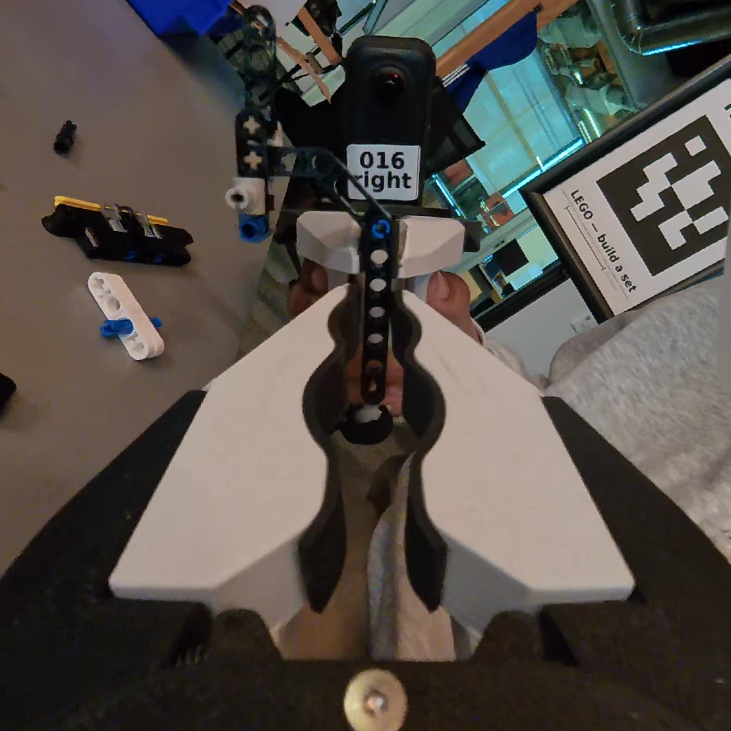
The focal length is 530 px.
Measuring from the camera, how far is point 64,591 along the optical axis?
0.217 feet

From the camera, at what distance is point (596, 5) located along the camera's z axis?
3.61 meters

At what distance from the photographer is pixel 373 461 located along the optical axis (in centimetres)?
29.1

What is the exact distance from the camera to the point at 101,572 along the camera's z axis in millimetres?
68

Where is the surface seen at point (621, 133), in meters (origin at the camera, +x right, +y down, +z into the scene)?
(0.341, -0.308, 0.677)

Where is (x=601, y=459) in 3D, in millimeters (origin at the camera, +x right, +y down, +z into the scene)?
(37, 14, 81)

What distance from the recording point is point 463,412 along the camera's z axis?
0.09m

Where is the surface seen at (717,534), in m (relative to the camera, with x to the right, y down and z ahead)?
(0.134, 0.064, 0.200)

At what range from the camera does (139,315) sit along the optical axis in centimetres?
17.3

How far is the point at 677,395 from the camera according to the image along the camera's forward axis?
0.862ft

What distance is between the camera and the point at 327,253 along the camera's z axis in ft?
0.54

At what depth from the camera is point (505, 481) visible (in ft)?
0.26
